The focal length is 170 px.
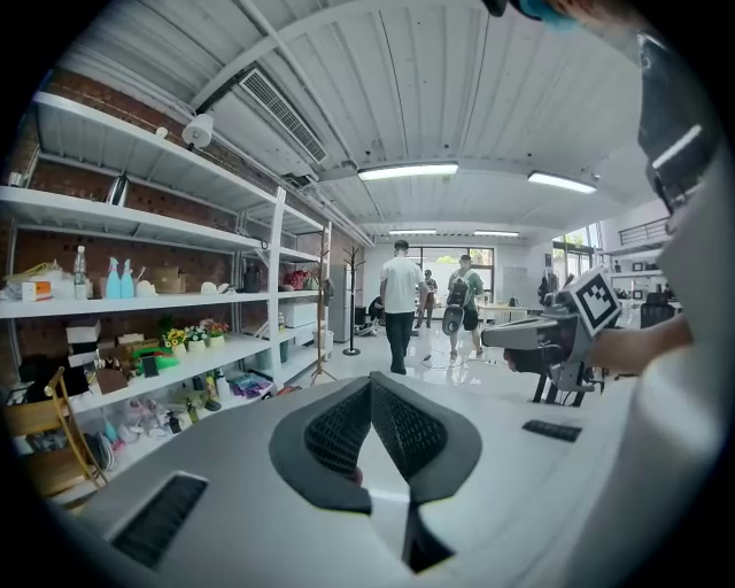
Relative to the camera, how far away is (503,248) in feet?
15.310

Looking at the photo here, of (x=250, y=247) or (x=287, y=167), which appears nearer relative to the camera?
(x=250, y=247)

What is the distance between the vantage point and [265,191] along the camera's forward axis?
1.837 metres

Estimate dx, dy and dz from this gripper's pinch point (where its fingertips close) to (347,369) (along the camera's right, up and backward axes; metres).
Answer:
(-0.306, -0.943, -2.073)

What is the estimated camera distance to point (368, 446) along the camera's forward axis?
1.014m

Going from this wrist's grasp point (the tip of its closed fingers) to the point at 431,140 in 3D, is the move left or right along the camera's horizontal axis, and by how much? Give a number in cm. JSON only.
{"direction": "right", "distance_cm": 72.9}

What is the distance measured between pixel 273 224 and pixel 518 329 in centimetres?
167.4

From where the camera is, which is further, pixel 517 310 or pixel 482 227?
pixel 482 227

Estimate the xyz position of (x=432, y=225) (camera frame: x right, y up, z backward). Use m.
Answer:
(1.701, 1.876, -4.389)

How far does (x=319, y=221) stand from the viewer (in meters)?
3.207

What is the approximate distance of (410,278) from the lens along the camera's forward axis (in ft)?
6.374

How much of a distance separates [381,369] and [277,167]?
9.598 ft

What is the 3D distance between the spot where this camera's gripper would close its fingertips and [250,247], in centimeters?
156.6

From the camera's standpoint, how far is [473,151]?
163.7 cm

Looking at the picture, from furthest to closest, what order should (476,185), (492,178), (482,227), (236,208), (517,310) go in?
(482,227) > (517,310) > (476,185) > (492,178) > (236,208)

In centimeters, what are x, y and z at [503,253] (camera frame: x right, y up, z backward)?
(427.7, 132.0, -467.0)

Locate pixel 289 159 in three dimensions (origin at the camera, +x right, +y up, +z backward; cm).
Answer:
(-90.6, 153.8, -156.8)

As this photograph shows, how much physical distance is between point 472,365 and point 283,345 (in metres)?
2.559

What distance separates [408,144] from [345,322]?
9.616 feet

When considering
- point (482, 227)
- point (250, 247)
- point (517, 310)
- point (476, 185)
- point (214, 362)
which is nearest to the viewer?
point (214, 362)

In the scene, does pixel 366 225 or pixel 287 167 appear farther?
pixel 366 225

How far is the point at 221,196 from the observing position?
1112 millimetres

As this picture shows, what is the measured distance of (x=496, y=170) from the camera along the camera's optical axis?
1.657 meters

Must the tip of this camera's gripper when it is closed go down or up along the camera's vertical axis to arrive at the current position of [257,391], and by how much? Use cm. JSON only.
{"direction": "down", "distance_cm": 76.4}

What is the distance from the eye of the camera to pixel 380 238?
529.1 centimetres

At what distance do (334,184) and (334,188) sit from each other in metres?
0.146

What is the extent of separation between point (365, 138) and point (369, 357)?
118.18 inches
